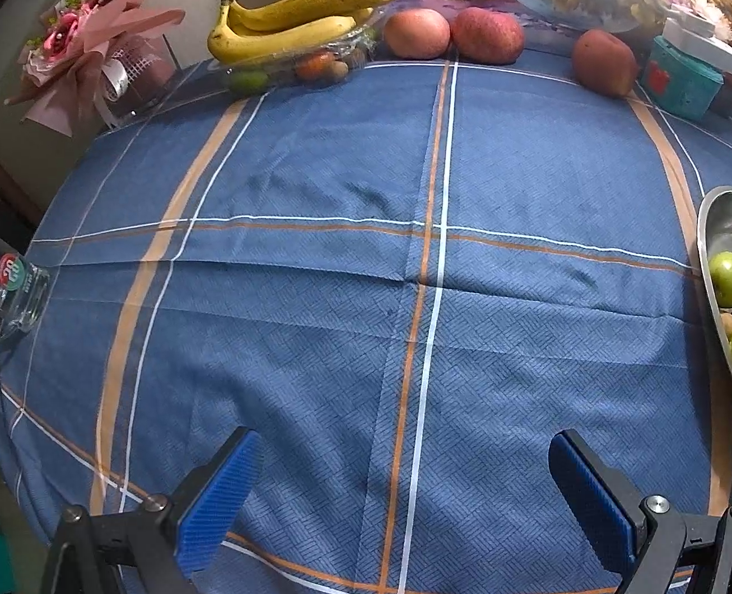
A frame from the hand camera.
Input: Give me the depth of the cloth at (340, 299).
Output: About 7.8 inches
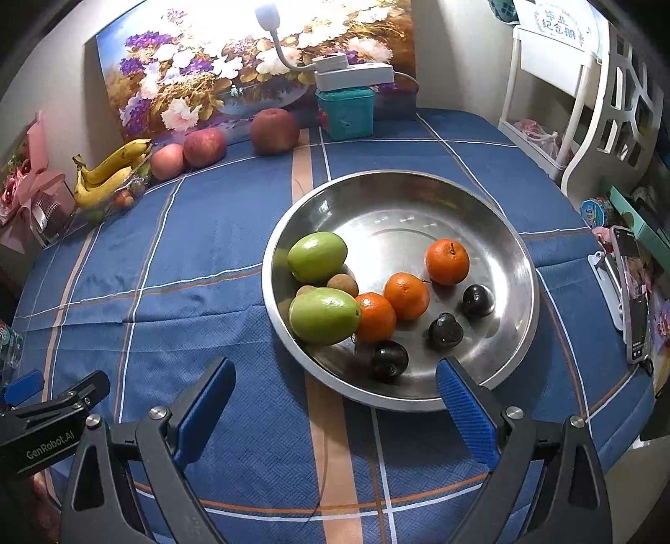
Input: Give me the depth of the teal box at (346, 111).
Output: About 12.4 inches
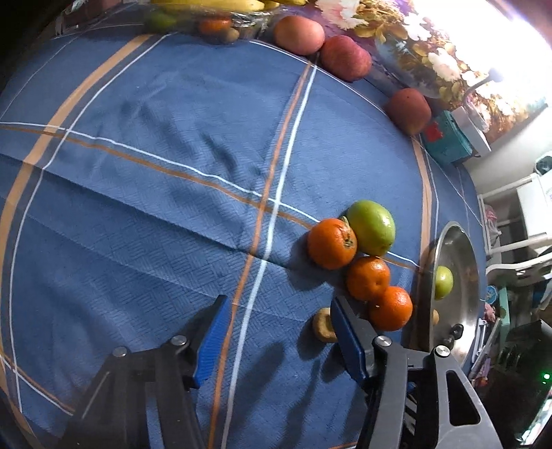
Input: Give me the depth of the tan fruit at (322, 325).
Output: About 5.3 inches
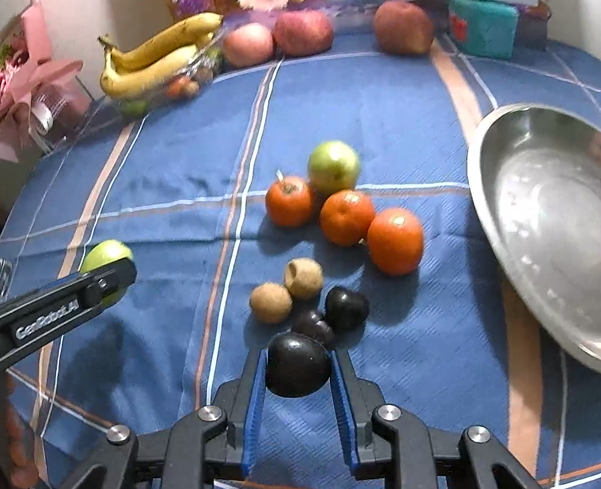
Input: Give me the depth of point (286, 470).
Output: About 5.4 inches
